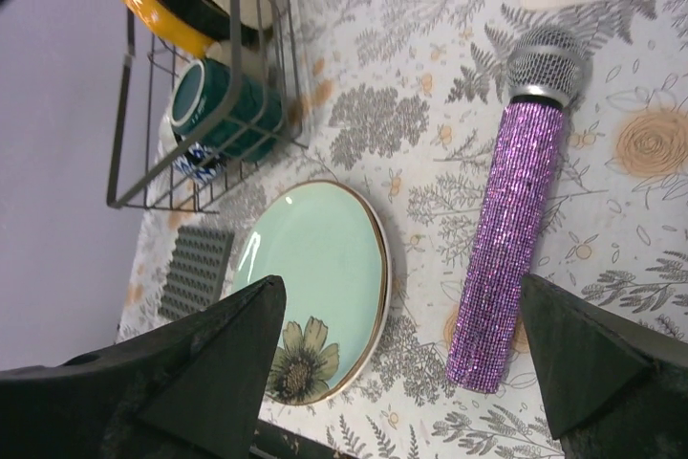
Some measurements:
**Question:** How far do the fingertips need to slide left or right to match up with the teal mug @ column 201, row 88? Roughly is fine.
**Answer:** 189 mm left

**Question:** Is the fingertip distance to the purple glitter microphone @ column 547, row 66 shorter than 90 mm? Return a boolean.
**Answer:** false

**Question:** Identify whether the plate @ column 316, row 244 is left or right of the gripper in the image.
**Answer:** left

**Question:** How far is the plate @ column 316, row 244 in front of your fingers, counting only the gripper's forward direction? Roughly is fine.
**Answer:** around 168 mm

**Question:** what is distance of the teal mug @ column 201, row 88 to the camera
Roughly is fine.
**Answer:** around 384 mm

